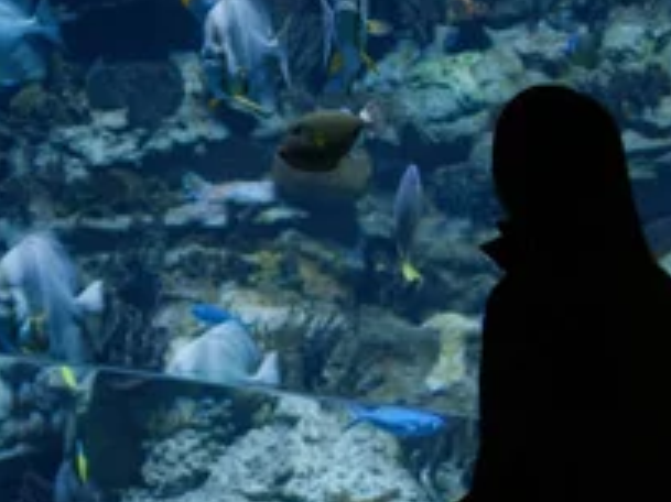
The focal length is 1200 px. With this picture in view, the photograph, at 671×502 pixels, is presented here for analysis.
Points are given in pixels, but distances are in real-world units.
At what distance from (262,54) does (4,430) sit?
3.58 metres

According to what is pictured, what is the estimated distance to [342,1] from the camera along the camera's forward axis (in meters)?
4.98

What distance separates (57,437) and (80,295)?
5.94 ft

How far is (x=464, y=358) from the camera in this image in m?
7.86

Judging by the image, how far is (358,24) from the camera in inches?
196

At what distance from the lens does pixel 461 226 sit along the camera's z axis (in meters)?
8.88

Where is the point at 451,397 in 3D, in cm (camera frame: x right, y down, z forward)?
(71, 91, 739)

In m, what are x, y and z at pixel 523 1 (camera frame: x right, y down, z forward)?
(1.62, -2.14, 10.40)

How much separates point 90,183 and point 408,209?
3.65 m

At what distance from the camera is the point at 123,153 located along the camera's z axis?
362 inches

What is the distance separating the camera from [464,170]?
29.8ft

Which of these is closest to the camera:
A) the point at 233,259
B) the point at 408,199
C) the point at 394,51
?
the point at 408,199

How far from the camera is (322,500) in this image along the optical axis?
274 inches

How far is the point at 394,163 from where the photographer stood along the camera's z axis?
9324 mm

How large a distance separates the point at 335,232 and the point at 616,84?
8.17ft

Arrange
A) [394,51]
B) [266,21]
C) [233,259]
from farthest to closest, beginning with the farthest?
[394,51] → [233,259] → [266,21]

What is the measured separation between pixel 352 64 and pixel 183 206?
4.06 m

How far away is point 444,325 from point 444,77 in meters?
2.30

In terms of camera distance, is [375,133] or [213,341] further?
[375,133]

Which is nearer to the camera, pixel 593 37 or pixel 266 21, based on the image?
pixel 266 21

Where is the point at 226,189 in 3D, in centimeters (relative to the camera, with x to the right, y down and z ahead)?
(-80, -45, 887)

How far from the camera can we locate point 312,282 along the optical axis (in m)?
8.49

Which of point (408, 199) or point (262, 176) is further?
point (262, 176)
